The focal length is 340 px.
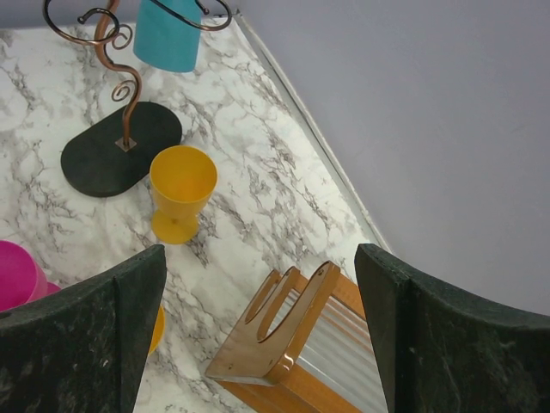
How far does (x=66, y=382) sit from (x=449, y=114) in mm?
578

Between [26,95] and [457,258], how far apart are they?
0.795 metres

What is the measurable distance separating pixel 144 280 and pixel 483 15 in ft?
1.750

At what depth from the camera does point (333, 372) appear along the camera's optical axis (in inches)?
10.32

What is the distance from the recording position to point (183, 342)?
496 mm

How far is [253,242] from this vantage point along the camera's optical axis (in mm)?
601

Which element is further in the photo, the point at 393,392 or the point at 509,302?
the point at 509,302

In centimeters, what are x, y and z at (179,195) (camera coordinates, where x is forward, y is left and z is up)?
(48.9, 14.1, 1.8)

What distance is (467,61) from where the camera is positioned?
0.476 metres

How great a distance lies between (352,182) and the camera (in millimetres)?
740

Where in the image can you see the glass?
(168, 35)

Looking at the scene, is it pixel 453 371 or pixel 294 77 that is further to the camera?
pixel 294 77

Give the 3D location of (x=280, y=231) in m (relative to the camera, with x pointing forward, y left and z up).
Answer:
(0.630, -0.007, -0.042)

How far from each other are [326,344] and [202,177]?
0.288m

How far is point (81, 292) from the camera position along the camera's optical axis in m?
0.091

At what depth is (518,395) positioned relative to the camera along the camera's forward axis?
0.058 m

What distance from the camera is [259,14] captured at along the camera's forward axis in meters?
0.820

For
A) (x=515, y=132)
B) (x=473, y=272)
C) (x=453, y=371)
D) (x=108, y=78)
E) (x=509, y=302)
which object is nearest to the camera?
(x=453, y=371)
